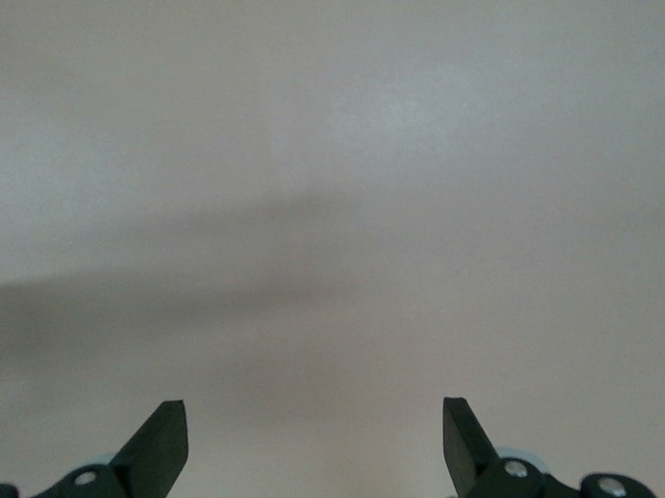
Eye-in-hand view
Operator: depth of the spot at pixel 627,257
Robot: The camera is 56.0 centimeters from the spot at pixel 627,257.
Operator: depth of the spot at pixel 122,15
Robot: The camera is 52.8 centimeters from the spot at pixel 122,15.
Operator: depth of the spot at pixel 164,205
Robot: The camera is 57.7 centimeters from the spot at pixel 164,205.
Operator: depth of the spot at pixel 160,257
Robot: The camera is 59.3 centimeters from the spot at pixel 160,257.
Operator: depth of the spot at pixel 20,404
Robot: The camera is 65.2 centimeters from the spot at pixel 20,404.
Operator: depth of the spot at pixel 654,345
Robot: The camera is 58.4 centimeters from the spot at pixel 654,345.
